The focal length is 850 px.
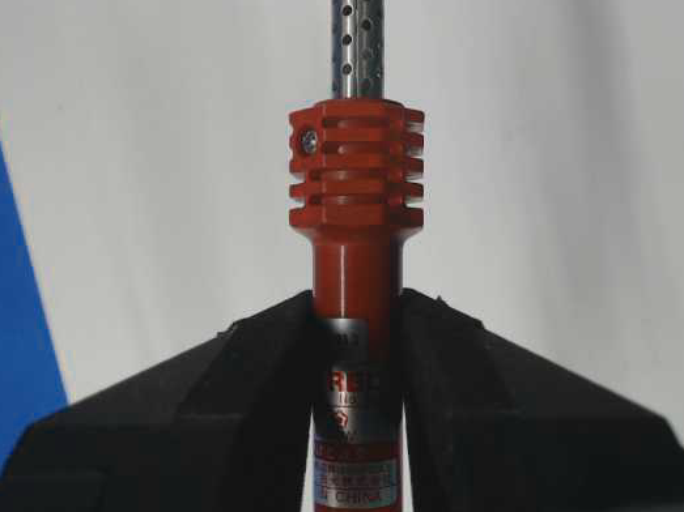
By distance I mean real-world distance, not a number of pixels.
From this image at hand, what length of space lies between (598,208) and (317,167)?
0.133 metres

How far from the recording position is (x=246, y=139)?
0.251m

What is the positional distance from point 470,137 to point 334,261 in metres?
0.117

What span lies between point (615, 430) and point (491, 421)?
1.2 centimetres

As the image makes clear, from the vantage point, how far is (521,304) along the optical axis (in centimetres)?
25.4

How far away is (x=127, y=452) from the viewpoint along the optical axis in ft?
0.252

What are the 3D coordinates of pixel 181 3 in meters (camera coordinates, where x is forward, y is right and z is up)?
(0.249, -0.046, 0.073)

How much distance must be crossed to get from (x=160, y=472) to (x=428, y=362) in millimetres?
44

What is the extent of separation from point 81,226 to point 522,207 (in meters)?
0.131

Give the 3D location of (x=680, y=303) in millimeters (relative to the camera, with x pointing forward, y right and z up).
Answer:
(254, 102, -14)

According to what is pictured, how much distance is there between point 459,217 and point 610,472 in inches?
7.19

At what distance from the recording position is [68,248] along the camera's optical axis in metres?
0.254

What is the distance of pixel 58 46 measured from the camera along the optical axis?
250 millimetres

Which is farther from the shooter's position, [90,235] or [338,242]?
[90,235]

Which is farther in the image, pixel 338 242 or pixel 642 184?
pixel 642 184

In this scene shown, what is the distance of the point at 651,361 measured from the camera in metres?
0.255

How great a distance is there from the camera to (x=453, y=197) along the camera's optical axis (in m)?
0.252

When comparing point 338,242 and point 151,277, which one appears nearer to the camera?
point 338,242

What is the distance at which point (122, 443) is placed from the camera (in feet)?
0.255

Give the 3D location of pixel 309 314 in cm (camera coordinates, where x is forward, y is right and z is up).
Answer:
(14.6, -0.6, -1.0)

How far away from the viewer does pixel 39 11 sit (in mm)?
249
